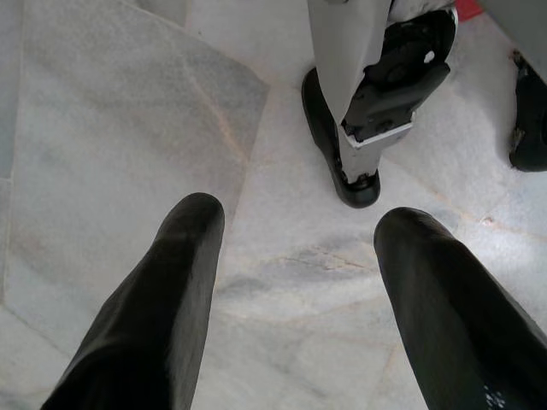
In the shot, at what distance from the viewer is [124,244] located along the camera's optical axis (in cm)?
55.6

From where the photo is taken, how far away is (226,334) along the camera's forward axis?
59.7 centimetres

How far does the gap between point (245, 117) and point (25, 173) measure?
1.153 feet

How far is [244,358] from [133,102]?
0.458m

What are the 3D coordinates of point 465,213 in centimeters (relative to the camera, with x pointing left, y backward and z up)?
(-29.1, -53.4, -1.0)

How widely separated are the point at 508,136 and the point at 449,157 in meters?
0.089

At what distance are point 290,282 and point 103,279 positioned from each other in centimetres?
31.1

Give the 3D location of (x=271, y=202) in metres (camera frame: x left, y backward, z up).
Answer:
(0.010, -0.531, 0.008)

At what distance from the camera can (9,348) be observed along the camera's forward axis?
615 mm

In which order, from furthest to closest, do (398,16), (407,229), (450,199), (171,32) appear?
(450,199)
(171,32)
(398,16)
(407,229)

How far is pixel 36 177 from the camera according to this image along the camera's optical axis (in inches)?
20.70

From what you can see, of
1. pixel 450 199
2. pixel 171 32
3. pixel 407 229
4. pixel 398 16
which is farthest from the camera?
pixel 450 199

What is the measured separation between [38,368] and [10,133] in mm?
424

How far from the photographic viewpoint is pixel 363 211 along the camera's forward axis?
0.533 meters

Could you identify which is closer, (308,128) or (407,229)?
(407,229)

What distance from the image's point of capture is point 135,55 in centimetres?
47.5

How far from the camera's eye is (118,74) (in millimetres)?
483

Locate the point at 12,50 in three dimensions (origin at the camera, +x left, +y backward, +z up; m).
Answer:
(0.370, -0.476, 0.219)

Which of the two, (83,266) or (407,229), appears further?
(83,266)

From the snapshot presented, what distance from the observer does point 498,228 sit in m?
0.541

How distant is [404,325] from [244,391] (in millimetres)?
636

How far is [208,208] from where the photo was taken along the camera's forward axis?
94 mm
